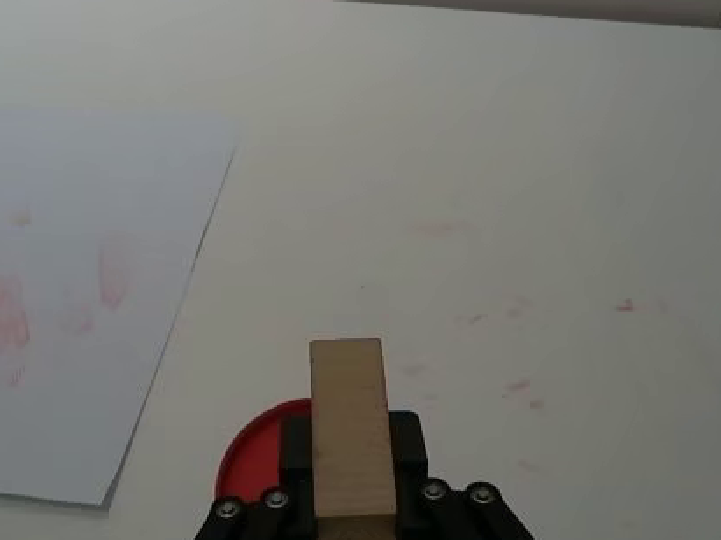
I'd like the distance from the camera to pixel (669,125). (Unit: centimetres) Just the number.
35.3
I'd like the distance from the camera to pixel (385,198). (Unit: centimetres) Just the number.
32.3
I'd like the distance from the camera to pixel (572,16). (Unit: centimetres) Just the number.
42.7
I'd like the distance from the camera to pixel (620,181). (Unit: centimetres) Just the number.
32.8
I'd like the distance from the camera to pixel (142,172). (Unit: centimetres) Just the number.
33.7
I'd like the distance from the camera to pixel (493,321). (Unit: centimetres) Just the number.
27.8
